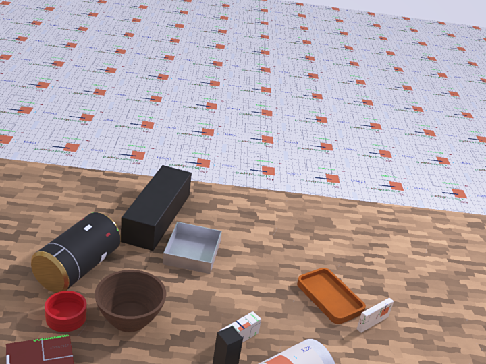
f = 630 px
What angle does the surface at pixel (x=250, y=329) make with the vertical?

1 deg

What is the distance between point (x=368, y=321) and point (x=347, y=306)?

4.9 centimeters

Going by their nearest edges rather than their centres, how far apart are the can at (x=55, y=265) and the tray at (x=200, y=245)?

6.6 centimeters

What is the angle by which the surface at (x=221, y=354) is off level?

90 deg

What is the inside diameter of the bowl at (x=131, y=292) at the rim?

8.4 centimeters

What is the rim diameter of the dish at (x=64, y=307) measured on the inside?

4.6 centimeters

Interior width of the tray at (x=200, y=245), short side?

7.0 centimeters

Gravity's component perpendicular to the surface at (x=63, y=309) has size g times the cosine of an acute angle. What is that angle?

0 deg

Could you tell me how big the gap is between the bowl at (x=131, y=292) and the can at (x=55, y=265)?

4.3 centimeters

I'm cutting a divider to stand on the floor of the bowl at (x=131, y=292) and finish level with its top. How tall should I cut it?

4.1 centimeters

